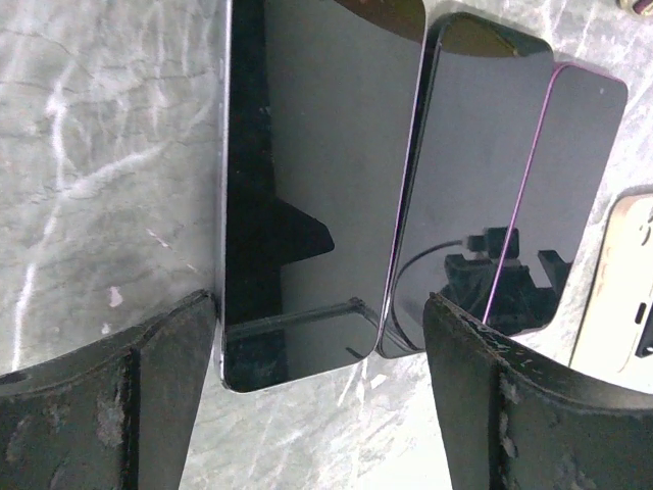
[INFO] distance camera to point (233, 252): 5.7in
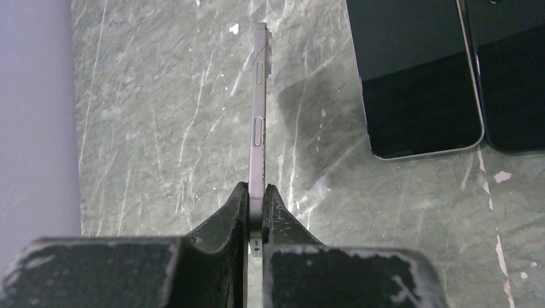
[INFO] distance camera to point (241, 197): 4.6in
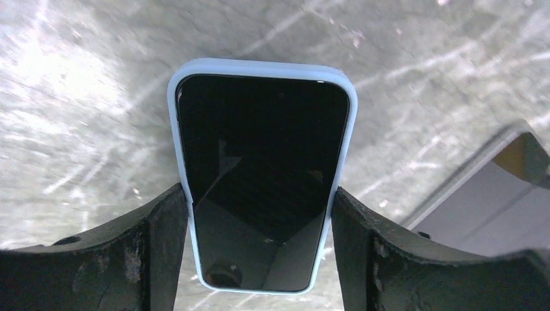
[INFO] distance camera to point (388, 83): 5.9in
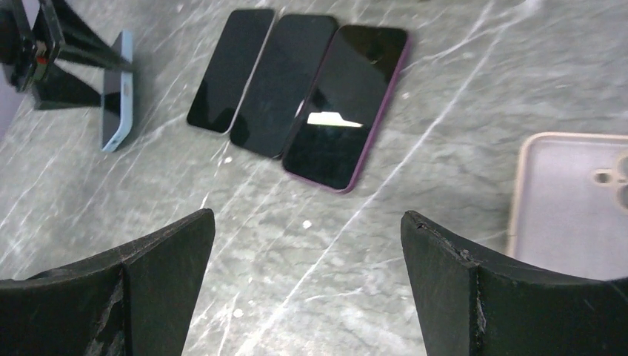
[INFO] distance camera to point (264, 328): 10.0in
